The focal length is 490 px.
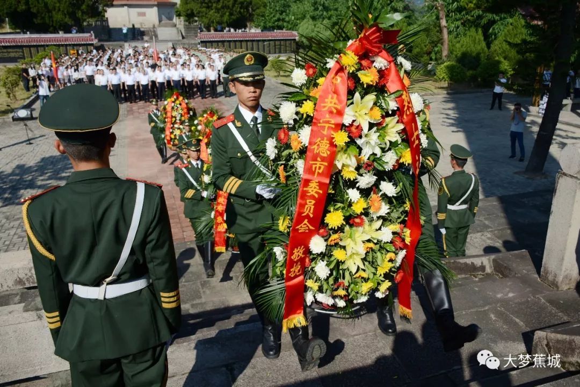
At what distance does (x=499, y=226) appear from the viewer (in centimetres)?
762

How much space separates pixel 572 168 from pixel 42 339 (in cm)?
495

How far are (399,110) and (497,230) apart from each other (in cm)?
515

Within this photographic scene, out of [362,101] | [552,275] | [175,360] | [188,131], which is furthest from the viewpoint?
[188,131]

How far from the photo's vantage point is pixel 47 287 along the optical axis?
8.48 ft

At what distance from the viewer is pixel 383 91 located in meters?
3.12

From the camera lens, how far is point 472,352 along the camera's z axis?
3689 millimetres

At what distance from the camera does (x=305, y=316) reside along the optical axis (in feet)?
11.8

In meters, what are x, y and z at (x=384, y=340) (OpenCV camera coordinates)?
(0.75, 1.16, 3.85)

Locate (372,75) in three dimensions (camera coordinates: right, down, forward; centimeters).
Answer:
(51, -72, 298)

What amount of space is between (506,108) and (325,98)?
17608 millimetres

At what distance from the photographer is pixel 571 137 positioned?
561 inches

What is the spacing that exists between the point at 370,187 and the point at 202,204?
11.0ft

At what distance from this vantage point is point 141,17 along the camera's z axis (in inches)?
2499

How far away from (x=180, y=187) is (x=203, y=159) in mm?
634

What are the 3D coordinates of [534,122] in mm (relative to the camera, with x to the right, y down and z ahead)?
(8200, -2390, 16359)

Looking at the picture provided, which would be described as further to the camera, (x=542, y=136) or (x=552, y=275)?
(x=542, y=136)

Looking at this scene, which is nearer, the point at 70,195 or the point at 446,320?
the point at 70,195

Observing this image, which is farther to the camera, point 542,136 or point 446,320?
point 542,136

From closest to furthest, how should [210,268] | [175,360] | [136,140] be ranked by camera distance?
[175,360], [210,268], [136,140]

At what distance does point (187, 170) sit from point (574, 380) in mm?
4834

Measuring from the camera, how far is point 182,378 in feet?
11.4

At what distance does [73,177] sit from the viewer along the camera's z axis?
245cm
